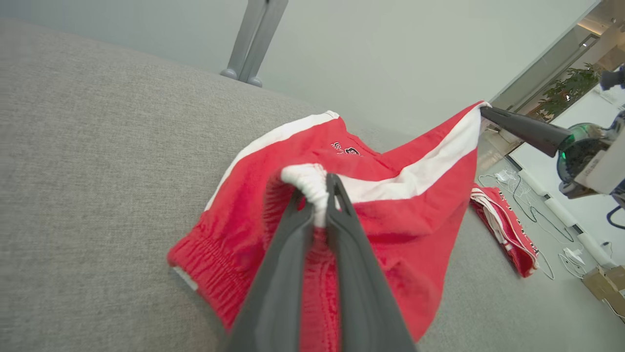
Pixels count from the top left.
In this image, which is closer: point column 216, row 227 or point column 398, row 51?
point column 216, row 227
I want to know how far point column 209, row 300 is from point column 274, row 96. (in mm) No need to be exact. Just the number.
290
What's the spatial distance between point column 216, row 227 and point column 203, row 268 in mm? No need to be exact. Just the number.
27
How much farther from the viewer is point column 125, row 146 than point column 209, row 300 in mm? No need to be exact. Just the number.
39
Distance of point column 398, row 51 relative to point column 78, row 177 in mm? No need to be exact. Just the number.
770
How far off is point column 78, row 177 from whoever took this picture in mm? No need to be exact. Just the number.
140
depth from camera for point column 203, row 268
(in mm) No need to be exact. Just the number.
137
Find the depth of point column 274, row 96. (in mm) No need to be exact. Just the number.
356
